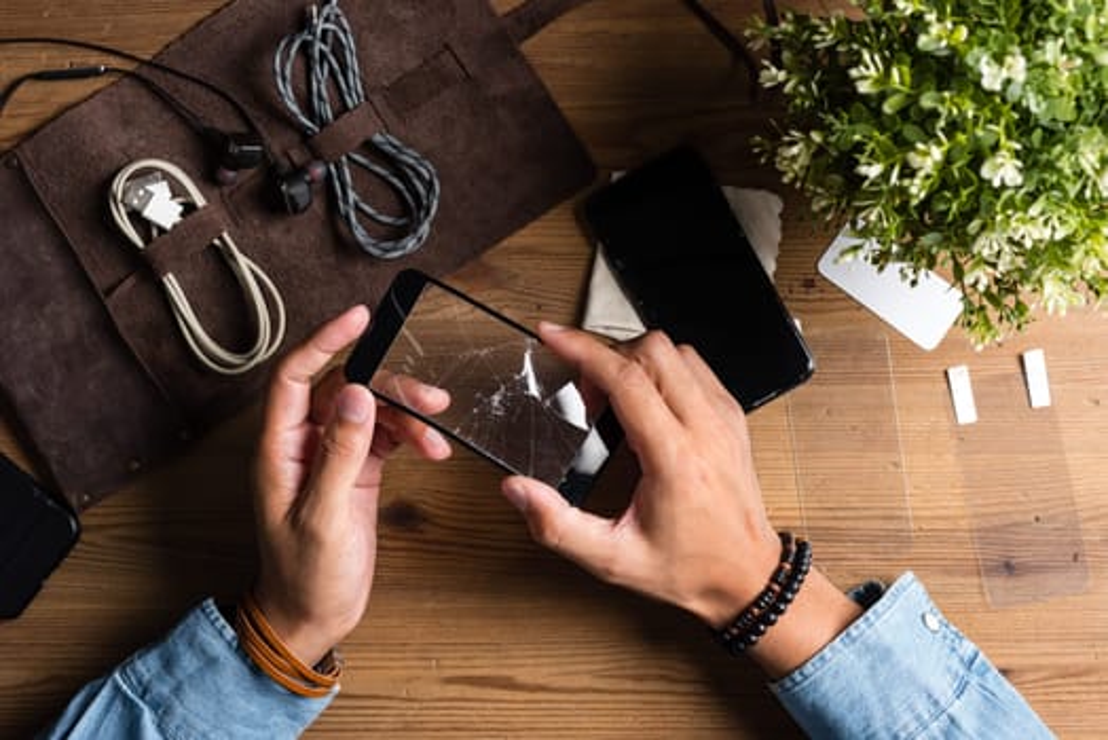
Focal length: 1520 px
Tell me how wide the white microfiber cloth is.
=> 13.0 cm.
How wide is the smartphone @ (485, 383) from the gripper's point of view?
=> 6.9 cm.
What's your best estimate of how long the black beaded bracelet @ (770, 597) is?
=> 6.9 cm.
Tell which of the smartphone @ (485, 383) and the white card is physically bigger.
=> The smartphone.
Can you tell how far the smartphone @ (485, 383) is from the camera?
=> 81.0 cm.
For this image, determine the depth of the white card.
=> 85.4 cm.
